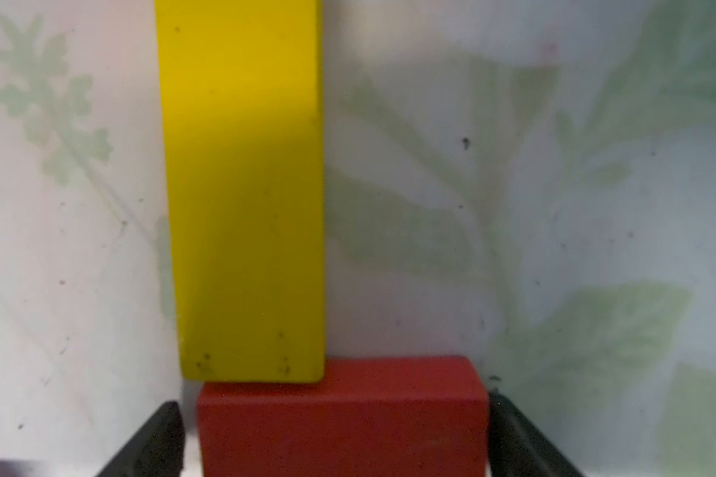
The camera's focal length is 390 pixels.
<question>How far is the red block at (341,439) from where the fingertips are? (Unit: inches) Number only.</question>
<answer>0.7</answer>
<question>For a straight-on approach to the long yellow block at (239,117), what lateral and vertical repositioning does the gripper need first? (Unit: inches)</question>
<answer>left: 0.6; up: 2.6</answer>
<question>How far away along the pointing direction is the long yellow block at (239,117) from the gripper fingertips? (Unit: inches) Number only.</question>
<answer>0.4</answer>
